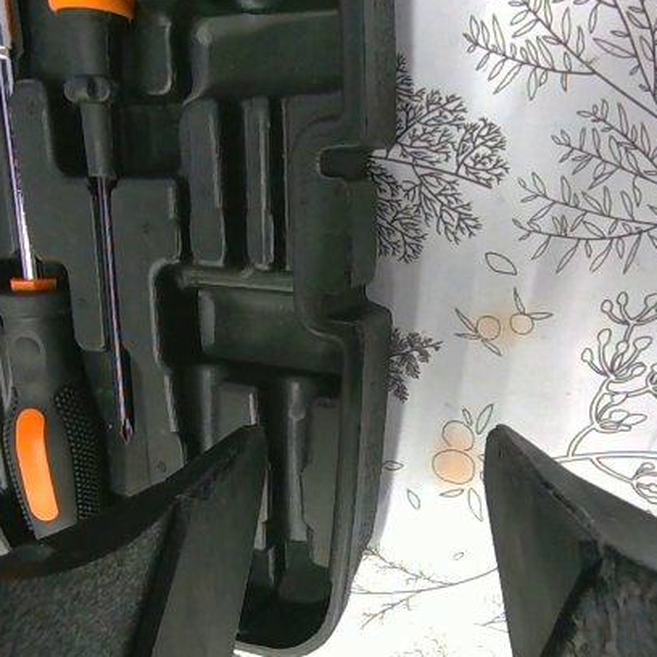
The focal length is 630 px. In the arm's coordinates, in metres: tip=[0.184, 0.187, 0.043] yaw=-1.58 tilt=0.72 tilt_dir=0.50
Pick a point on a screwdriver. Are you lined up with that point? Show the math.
Screwdriver: pixel (89, 0)
Going straight down, the gripper lands at: (423, 396)
Gap right in the image ≈ -0.081 m
Gap up in the image ≈ 0.104 m
Image right, in the arm's axes = (cos(yaw), sin(yaw)) = (cos(-1.58), sin(-1.58)) = (-0.009, -1.000)
Image up, in the arm's axes = (-sin(yaw), cos(yaw)) = (1.000, -0.009)
Move = gap right × image right + gap up × image up = -0.081 × (-0.009, -1.000) + 0.104 × (1.000, -0.009) = (0.105, 0.080) m
Target = tip + move = (0.184, 0.187) + (0.105, 0.080) = (0.289, 0.267) m
Length of the move = √(0.105² + 0.080²) = 0.132 m
Lined up (within 0.02 m)? 0.132 ≥ 0.02, so no
